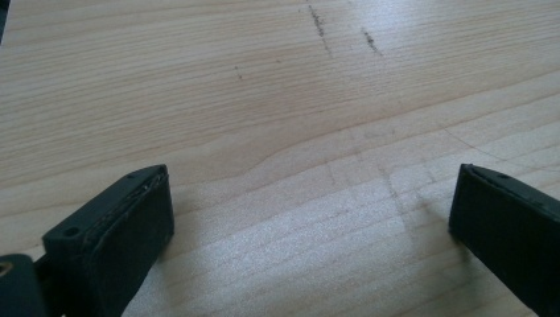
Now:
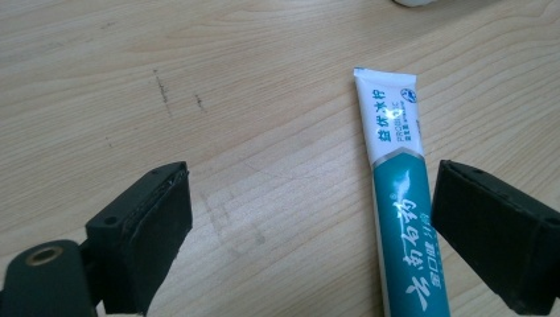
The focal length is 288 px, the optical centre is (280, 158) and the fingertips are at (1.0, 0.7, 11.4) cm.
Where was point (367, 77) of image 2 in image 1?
out of view
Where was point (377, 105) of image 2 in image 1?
out of view
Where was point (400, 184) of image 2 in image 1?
out of view
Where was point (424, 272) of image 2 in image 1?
out of view
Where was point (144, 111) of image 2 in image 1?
[291, 42]
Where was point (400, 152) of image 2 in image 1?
out of view
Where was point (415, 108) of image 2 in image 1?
out of view
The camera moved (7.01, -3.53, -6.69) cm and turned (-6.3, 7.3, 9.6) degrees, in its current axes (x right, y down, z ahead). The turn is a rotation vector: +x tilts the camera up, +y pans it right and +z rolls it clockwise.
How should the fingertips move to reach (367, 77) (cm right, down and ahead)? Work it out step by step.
In image 1: out of view, so can't triangulate
Depth ≈ 19.8 cm
Right of the camera = (x − centre x) × depth ÷ focal length = (367 − 280) × 19.8 ÷ 288 = 6.0 cm
Down from the camera = (y − centre y) × depth ÷ focal length = (77 − 158) × 19.8 ÷ 288 = -5.6 cm
From the fingertips = (right, down, depth) − fingertips = (6.0, -5.6, 19.8) − (1.0, 0.7, 11.4) = (5.0, -6.3, 8.4) cm
Would closing now pinch that exact spot? no
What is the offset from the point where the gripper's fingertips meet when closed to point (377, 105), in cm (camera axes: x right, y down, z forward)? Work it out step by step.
In image 1: out of view, so can't triangulate
Depth ≈ 18.6 cm
Right of the camera = (x − centre x) × depth ÷ focal length = (377 − 280) × 18.6 ÷ 288 = 6.3 cm
Down from the camera = (y − centre y) × depth ÷ focal length = (105 − 158) × 18.6 ÷ 288 = -3.4 cm
From the fingertips = (right, down, depth) − fingertips = (6.3, -3.4, 18.6) − (1.0, 0.7, 11.4) = (5.3, -4.1, 7.2) cm
Would closing now pinch that exact spot? no
